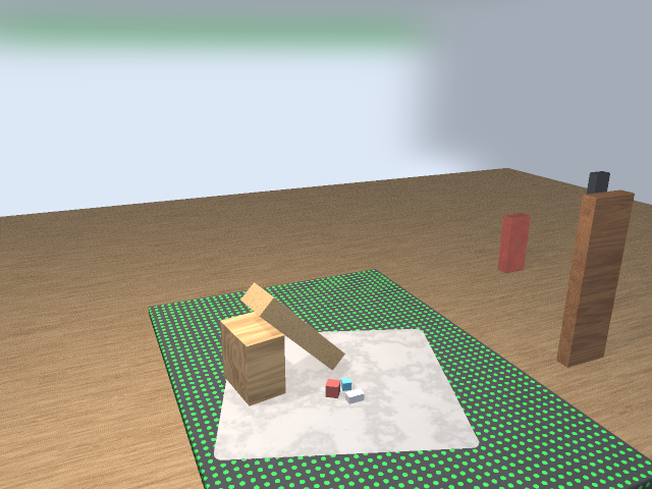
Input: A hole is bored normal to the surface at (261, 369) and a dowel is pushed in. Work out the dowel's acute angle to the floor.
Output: 0°
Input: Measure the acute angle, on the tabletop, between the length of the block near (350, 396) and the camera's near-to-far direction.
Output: 66°
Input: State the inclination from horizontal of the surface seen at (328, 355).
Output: 90°
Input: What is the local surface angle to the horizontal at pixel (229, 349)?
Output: 90°
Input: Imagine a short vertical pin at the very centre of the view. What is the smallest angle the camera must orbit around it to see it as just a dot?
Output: 71°
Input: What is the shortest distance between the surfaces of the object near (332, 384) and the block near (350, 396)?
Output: 14 millimetres
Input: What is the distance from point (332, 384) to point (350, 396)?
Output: 46 millimetres
